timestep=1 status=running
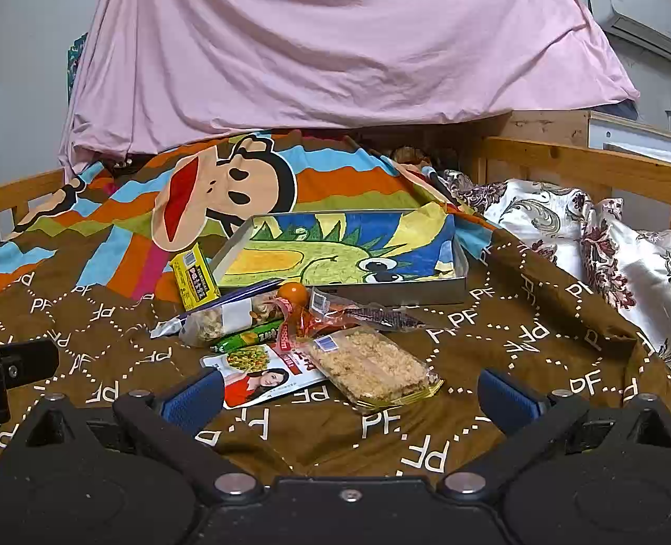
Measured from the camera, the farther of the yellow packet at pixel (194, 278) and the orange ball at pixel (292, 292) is the yellow packet.
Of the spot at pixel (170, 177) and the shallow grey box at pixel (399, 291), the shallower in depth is the shallow grey box at pixel (399, 291).
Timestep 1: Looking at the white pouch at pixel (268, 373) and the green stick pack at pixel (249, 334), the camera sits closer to the white pouch.
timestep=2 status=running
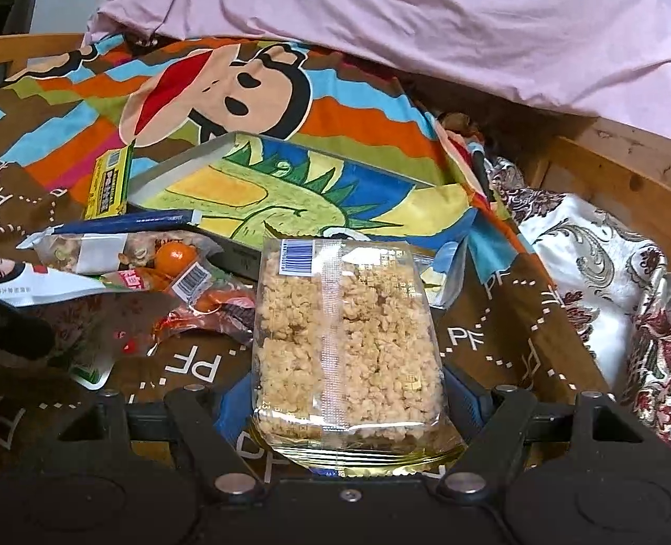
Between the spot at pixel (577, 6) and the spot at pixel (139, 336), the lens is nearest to the spot at pixel (139, 336).
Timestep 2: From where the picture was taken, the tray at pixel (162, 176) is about 0.427 m away.
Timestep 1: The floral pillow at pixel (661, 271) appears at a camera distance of 0.283 m.
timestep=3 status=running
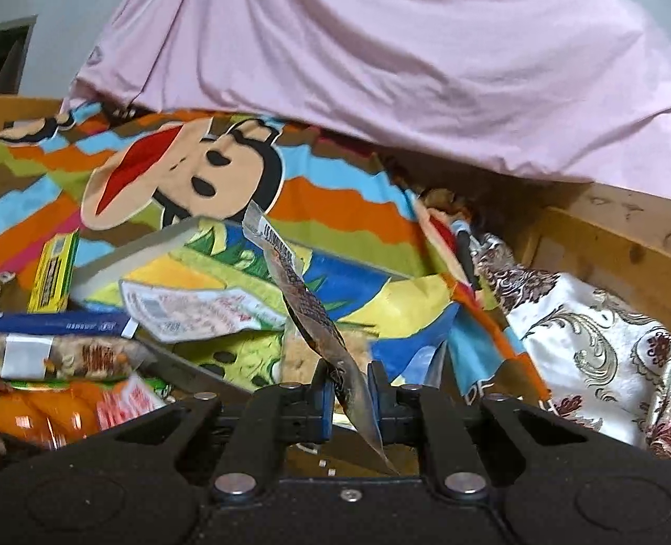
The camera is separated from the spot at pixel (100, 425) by 0.173 m.
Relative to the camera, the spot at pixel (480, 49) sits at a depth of 0.590 m.
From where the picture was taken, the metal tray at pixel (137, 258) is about 0.418 m away.
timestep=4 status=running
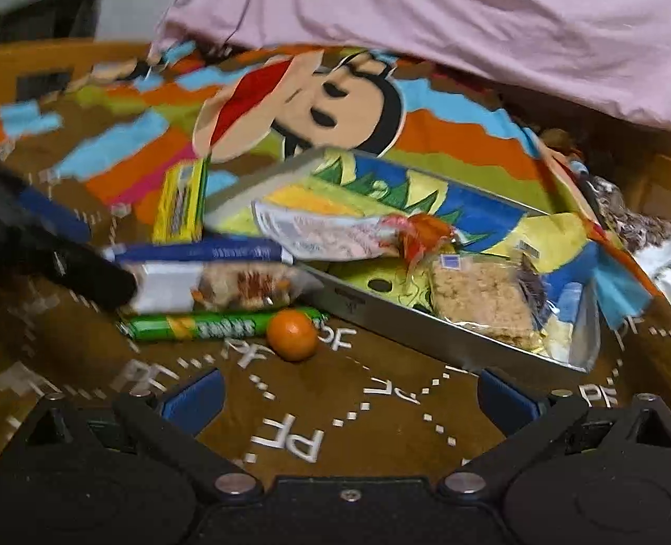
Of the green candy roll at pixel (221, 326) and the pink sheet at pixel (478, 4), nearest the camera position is the green candy roll.
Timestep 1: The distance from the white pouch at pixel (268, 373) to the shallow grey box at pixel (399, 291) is 0.191 m.
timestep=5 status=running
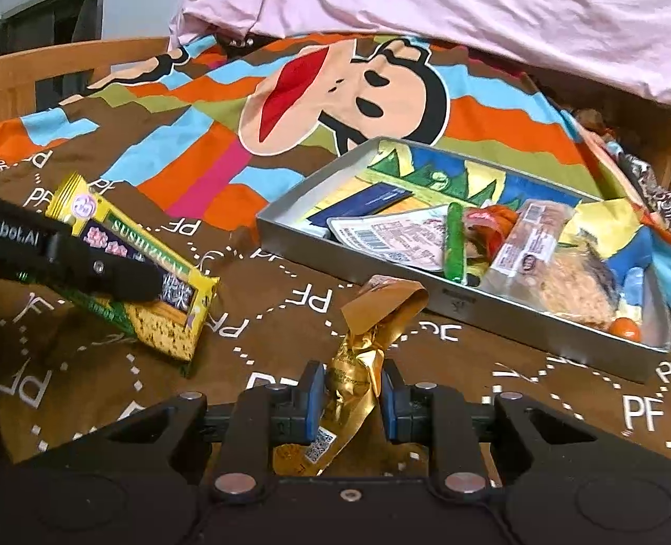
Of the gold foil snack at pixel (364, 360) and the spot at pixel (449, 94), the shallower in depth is the gold foil snack at pixel (364, 360).
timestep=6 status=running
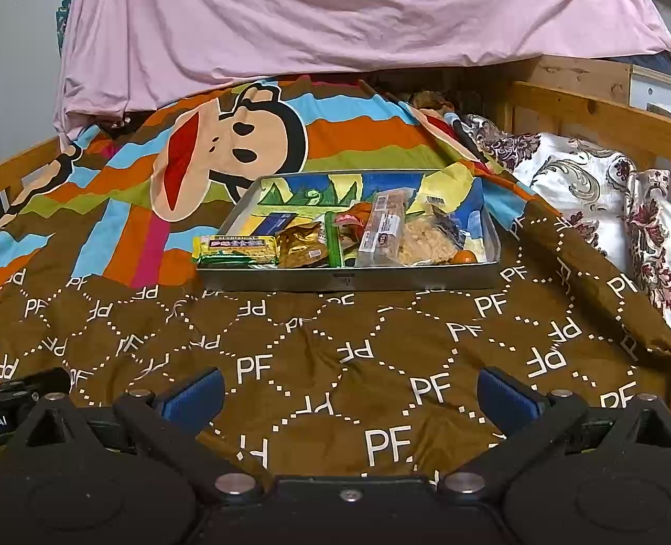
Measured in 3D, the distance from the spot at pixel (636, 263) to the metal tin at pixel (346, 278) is 0.302 m.
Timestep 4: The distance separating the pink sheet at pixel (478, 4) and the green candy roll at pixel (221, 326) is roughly 0.707 m.
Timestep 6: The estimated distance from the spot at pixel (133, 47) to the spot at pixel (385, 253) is 0.930 m.
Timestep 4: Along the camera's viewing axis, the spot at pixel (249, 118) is 0.525 m out.
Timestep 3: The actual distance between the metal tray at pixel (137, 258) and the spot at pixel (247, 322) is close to 0.181 m.
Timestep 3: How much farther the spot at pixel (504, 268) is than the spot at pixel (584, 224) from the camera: 0.086 m.
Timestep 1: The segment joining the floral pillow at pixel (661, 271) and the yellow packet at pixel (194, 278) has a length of 0.535 m.
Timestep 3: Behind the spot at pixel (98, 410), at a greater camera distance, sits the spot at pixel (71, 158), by 0.355 m.
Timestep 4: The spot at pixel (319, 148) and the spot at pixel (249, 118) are 0.124 m apart.
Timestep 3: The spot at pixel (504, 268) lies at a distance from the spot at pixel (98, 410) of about 0.583 m.
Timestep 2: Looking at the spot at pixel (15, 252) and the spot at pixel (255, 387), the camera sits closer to the spot at pixel (255, 387).
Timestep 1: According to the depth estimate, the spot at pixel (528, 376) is 0.275 m from the camera.
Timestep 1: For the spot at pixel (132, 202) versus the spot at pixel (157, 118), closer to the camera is the spot at pixel (132, 202).
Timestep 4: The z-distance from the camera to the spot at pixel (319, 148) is 0.492 m.
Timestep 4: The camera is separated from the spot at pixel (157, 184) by 0.397 m.
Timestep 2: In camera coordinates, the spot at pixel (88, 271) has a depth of 0.250 m.
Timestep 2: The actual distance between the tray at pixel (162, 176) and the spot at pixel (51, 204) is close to 0.143 m.
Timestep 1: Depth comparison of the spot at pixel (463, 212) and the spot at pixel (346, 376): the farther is the spot at pixel (463, 212).
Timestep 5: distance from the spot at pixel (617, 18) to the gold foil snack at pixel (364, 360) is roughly 0.722 m
